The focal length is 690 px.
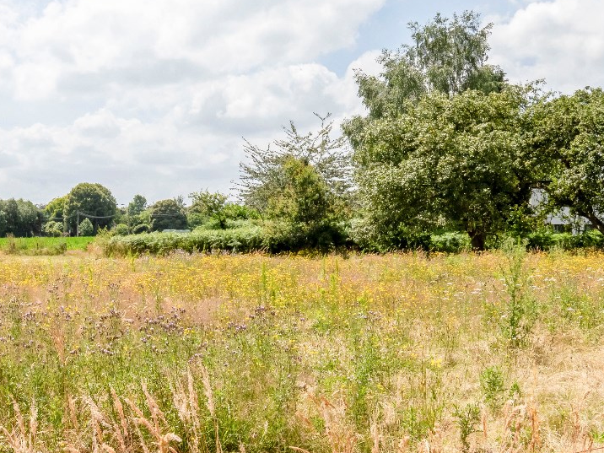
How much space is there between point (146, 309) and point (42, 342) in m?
2.75

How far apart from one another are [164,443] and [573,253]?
54.8 ft

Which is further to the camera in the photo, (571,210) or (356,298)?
(571,210)

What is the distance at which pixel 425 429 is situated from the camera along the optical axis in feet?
15.8

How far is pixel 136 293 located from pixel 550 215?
17.0 m

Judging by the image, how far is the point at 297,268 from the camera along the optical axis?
14.5 metres

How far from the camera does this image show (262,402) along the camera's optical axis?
503 centimetres

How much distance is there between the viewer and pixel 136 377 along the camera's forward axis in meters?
5.10

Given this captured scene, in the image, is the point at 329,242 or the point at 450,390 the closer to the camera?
the point at 450,390

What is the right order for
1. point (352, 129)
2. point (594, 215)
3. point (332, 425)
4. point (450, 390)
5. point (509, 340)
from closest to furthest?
1. point (332, 425)
2. point (450, 390)
3. point (509, 340)
4. point (594, 215)
5. point (352, 129)

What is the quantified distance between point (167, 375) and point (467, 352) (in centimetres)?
346

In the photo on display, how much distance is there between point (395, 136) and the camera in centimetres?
2487

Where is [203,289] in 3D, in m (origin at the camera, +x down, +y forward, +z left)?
(1.00, 11.15, 1.49)

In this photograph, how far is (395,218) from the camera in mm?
23030

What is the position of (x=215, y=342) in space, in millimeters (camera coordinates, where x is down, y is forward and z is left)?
(987, 5996, 703)

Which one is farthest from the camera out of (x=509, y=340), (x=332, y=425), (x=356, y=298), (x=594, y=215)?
(x=594, y=215)

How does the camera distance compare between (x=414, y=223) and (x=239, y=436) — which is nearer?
(x=239, y=436)

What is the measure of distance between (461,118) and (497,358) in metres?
18.4

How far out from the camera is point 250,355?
18.5 ft

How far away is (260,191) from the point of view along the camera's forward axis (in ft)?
95.5

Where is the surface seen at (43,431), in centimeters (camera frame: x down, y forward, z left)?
(131, 468, 162)

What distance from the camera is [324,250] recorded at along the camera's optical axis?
23272 millimetres

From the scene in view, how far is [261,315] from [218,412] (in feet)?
4.73
